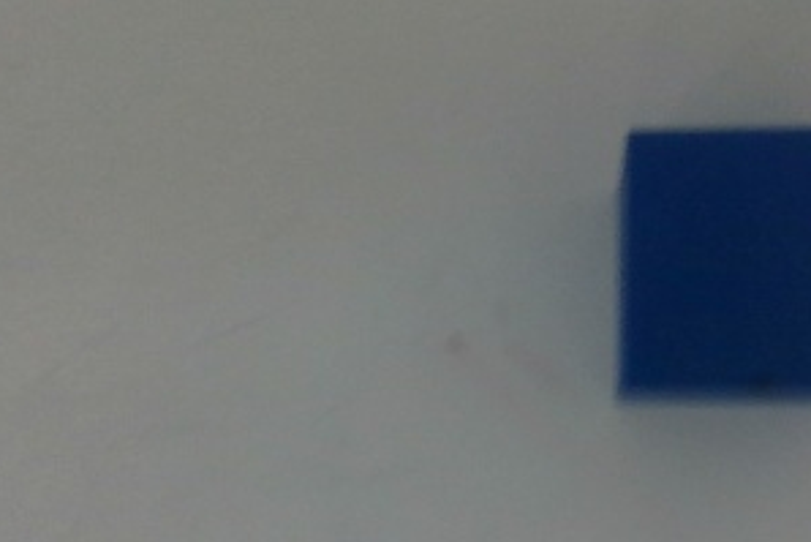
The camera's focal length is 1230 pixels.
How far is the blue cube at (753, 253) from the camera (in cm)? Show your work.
True size ≈ 5.2 cm
Opposite edges: (753, 132), (753, 396)
Size in the image = 396 - 132 = 264 px
Depth = focal length * true size / size in the image = 1230 * 5.2 / 264 = 24.2 cm
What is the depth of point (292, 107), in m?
0.301
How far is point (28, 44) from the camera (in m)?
0.306
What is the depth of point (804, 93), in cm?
29.1
